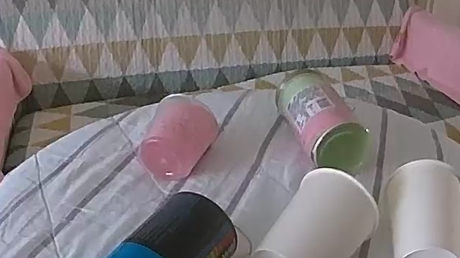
(1) I'm curious how long the pink cup is. Use inches.
Solution: 3.3 inches.
(2) What width must the gripper clear to close on the pink cup? Use inches.
Solution: 2.4 inches.
